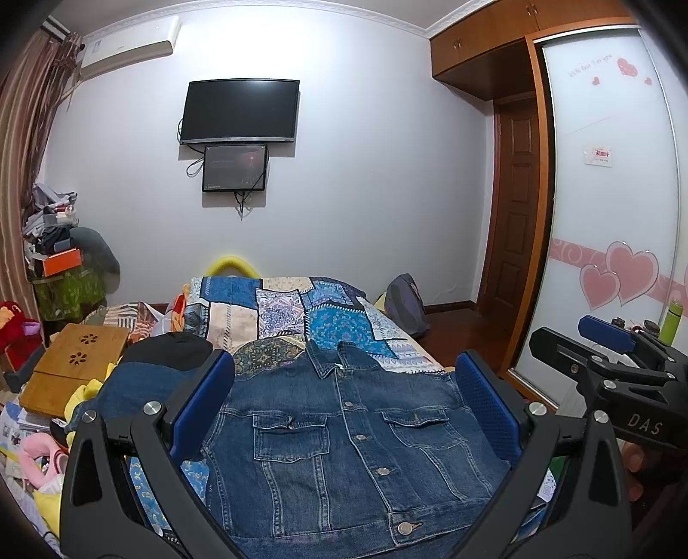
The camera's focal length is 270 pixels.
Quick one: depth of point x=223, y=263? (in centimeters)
153.0
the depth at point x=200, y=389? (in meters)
0.084
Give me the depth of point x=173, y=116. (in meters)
1.155
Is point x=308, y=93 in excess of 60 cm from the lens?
yes
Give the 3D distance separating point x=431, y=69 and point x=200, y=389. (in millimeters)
2399
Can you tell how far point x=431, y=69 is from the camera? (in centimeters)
155.9
